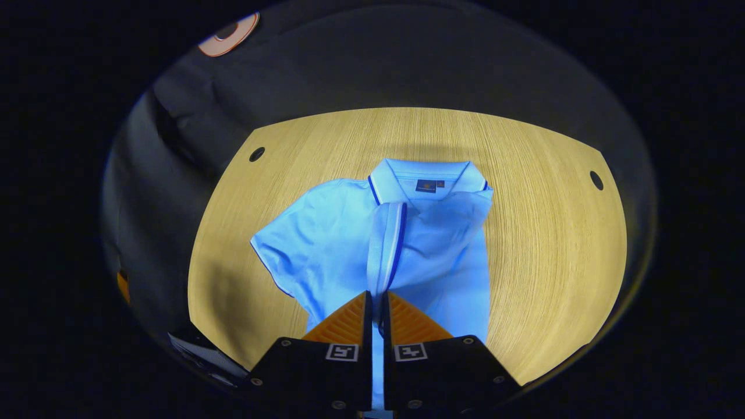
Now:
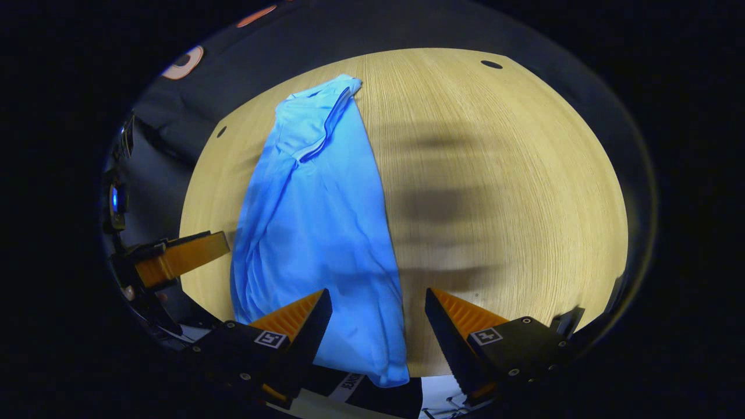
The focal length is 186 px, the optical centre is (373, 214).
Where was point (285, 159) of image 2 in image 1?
hidden
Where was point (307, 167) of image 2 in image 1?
hidden
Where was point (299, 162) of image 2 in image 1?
hidden
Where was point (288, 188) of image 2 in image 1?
hidden
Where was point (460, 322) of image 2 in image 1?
on the gripper
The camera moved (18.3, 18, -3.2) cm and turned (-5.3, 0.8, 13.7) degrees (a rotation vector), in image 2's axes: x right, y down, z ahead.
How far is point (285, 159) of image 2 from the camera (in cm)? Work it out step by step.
In image 1: hidden, so can't triangulate
Depth by eye ≈ 22.6 cm
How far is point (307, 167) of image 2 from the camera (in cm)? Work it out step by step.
In image 1: hidden, so can't triangulate
Depth by eye ≈ 22.0 cm
